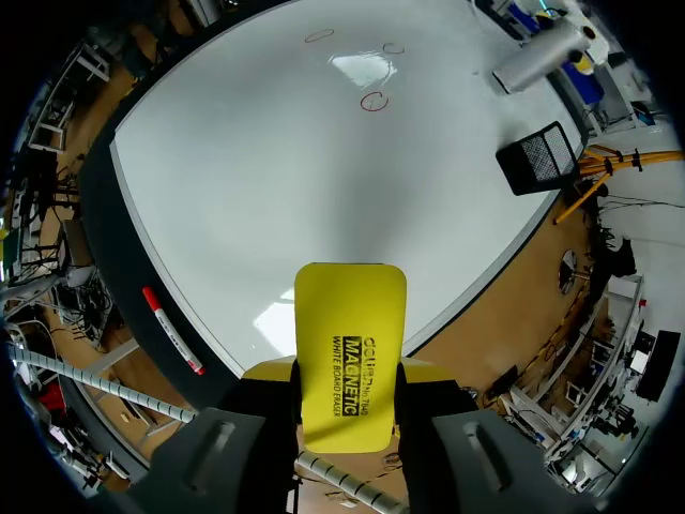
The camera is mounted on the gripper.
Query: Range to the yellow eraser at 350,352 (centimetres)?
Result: 8.8 cm
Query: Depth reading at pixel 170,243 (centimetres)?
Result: 22.0 cm
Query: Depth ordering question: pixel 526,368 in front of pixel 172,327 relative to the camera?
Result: No
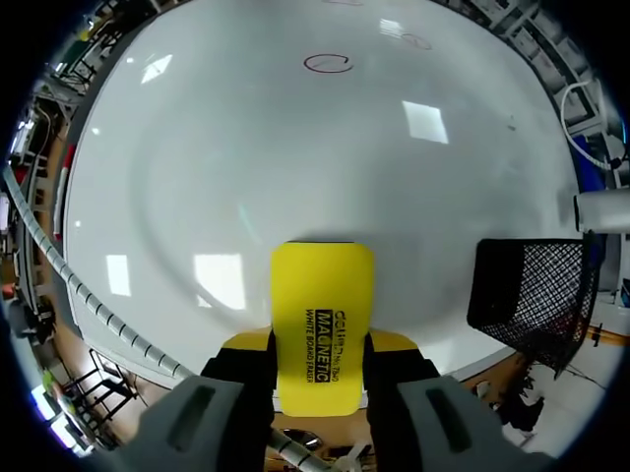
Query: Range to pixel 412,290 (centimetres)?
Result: 12.4 cm
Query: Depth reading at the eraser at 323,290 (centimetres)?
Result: 9.2 cm
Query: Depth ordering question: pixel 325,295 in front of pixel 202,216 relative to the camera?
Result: Yes
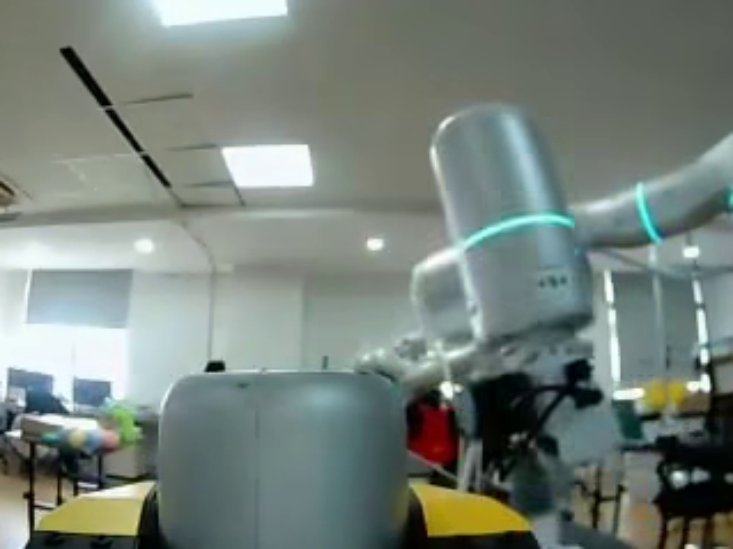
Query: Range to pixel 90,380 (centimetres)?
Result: 438.8 cm
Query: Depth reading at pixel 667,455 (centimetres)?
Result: 169.5 cm
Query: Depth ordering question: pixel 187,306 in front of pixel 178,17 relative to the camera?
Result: No
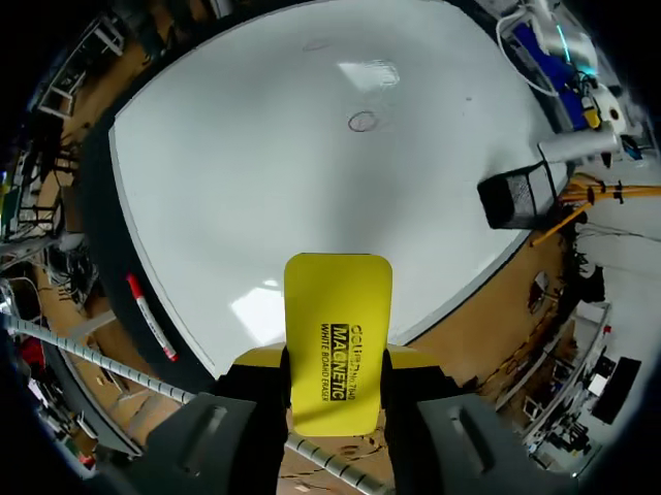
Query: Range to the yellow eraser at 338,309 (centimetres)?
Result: 8.9 cm
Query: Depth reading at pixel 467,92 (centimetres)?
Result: 24.1 cm
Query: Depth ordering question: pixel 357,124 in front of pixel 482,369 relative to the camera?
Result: Yes
